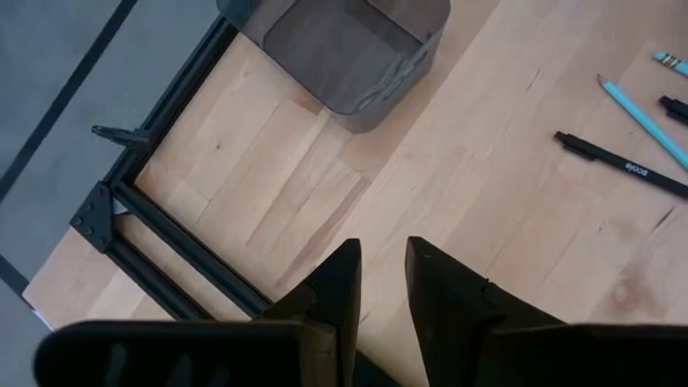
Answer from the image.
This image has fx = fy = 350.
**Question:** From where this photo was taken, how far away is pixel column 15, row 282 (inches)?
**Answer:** Roughly 57.2 inches.

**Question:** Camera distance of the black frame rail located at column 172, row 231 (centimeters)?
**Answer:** 37.8 centimeters or so.

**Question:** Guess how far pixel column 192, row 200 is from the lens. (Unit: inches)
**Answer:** Pixel column 192, row 200 sits about 15.6 inches away.

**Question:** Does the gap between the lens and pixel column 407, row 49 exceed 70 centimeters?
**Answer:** no

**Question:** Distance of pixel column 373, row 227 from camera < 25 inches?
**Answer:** yes

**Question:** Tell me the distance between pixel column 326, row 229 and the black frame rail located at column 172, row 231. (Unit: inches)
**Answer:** Around 6.7 inches.

